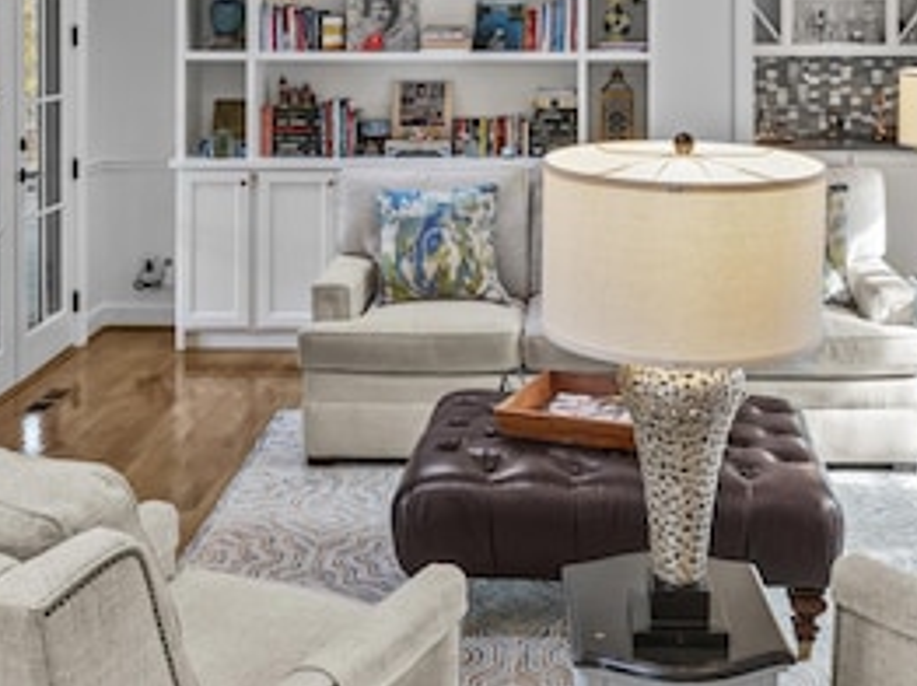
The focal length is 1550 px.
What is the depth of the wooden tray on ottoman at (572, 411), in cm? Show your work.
Endpoints: (492, 410), (632, 423)
Actual span ~ 35.5 cm
Apparent span = sqrt((632 - 492)**2 + (423 - 410)**2) = 141 px
Distance from the camera = focal length * actual span / apparent span = 1550 * 35.5 / 141 = 390.2 cm
